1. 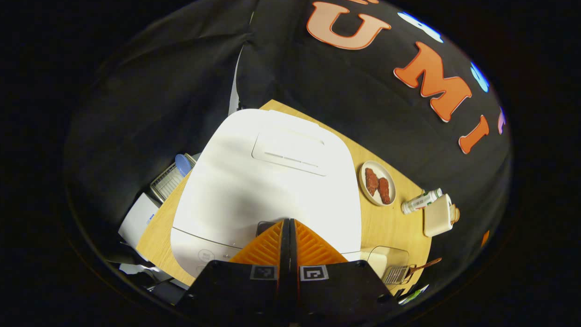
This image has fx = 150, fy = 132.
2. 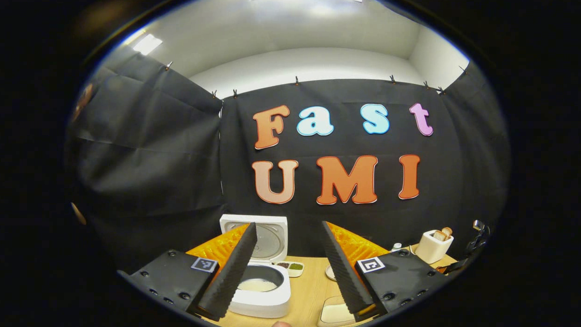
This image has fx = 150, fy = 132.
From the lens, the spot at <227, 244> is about 3.9 inches away.
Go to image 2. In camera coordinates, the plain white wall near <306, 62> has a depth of 45.4 inches.
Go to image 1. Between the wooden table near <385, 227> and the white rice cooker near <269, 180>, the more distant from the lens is the wooden table.
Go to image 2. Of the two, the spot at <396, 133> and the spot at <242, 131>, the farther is the spot at <242, 131>.
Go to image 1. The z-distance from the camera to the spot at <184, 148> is 30.1 inches.
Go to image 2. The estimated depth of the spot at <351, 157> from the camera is 32.0 inches.
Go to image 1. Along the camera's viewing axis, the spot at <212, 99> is 26.2 inches out.
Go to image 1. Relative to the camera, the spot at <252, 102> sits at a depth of 31.2 inches.
